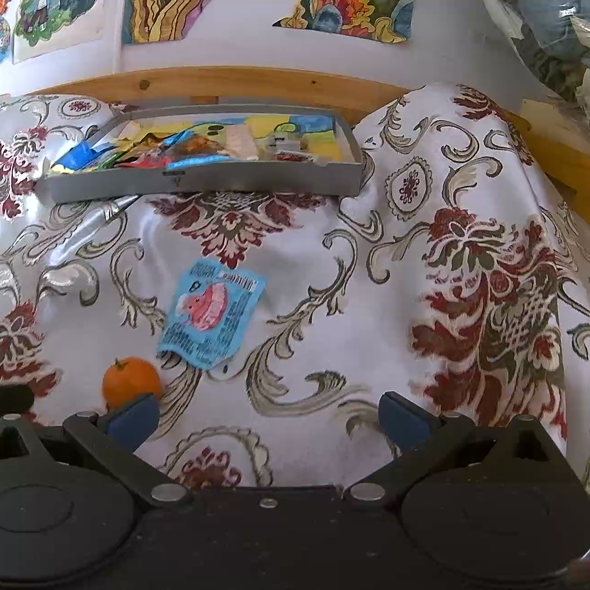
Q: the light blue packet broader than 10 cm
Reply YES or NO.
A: NO
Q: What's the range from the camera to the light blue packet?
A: 24.2 cm
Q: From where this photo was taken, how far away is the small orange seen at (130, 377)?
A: 18.3 cm
